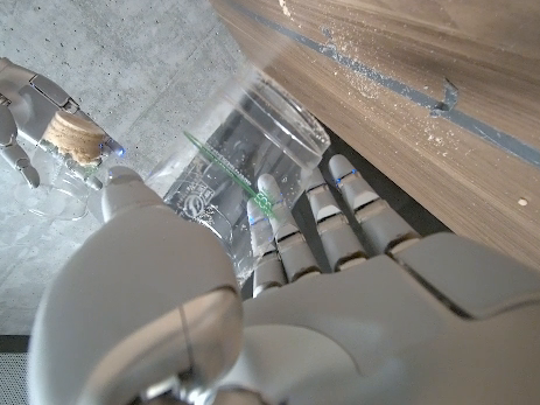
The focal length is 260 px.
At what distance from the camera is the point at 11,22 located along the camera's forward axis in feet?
2.088

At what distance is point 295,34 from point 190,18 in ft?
1.820

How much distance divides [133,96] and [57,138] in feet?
1.904

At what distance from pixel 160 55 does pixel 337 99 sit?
25.09 inches

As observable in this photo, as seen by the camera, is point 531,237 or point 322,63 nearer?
point 531,237

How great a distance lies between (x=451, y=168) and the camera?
0.963 feet

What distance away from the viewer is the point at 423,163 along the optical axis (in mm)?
342

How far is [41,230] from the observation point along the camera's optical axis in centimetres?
95.5

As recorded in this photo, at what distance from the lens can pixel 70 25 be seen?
27.01 inches

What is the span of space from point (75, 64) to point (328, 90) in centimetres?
73.2

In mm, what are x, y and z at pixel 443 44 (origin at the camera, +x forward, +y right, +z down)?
(188, 122, -101)

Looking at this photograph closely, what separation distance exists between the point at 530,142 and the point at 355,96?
0.227 metres

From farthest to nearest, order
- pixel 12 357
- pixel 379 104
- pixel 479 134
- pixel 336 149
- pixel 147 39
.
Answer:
1. pixel 12 357
2. pixel 147 39
3. pixel 336 149
4. pixel 379 104
5. pixel 479 134

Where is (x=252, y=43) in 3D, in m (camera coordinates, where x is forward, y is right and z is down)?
(0.689, -0.046, -0.380)

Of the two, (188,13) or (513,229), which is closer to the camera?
(513,229)

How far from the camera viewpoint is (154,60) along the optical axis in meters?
0.813

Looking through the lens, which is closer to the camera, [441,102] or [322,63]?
[441,102]

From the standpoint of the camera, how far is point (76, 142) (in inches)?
13.58

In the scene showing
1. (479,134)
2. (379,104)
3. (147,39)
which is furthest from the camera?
(147,39)

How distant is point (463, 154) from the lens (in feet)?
0.845

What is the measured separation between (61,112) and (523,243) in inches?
22.51

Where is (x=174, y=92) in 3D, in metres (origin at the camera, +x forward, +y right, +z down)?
(0.890, -0.327, -0.343)

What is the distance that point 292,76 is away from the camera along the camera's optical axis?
588 mm
